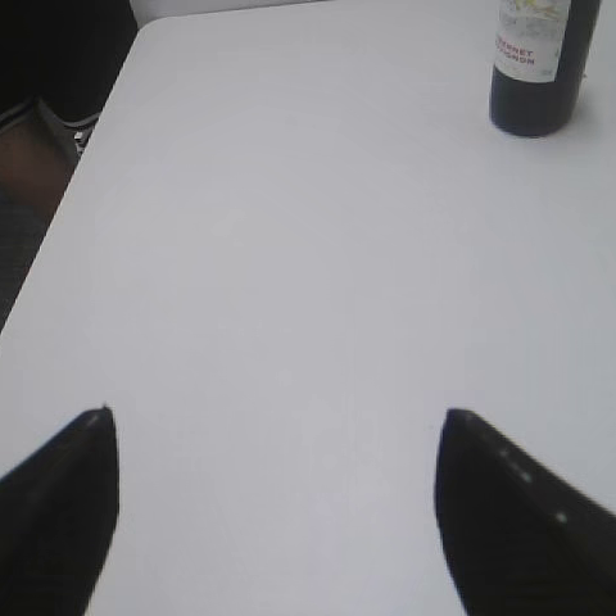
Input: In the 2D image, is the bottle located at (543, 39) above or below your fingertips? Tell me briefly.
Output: The bottle located at (543, 39) appears above the fingertips in the 2D image.
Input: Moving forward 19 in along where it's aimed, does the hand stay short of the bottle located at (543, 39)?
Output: no
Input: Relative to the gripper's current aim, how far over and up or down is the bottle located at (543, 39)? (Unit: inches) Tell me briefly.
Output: It needs 6.1 in right and 3.1 in up.
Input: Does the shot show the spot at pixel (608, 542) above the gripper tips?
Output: No.
